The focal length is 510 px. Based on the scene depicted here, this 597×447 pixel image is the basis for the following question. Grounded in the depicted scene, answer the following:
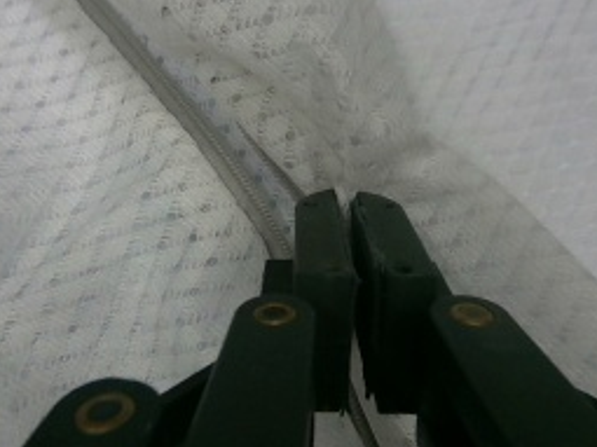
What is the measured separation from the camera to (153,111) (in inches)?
5.02

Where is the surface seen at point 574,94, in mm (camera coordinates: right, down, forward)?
(82, -38, 149)

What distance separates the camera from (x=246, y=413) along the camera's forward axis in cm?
5.6

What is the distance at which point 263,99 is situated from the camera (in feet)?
0.39

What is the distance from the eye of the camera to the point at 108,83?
0.13m

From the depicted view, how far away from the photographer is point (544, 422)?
0.173ft

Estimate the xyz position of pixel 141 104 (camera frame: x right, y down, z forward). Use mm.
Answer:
(-40, -30, 128)

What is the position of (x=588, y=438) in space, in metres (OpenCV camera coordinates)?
(0.029, 0.021, 0.051)

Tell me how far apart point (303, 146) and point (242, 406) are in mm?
73

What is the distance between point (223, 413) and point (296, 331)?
16mm

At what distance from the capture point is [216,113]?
0.12 m

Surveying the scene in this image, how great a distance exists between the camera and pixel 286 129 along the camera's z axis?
0.389ft

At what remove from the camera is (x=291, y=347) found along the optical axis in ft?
0.22

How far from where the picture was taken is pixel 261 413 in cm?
5.6
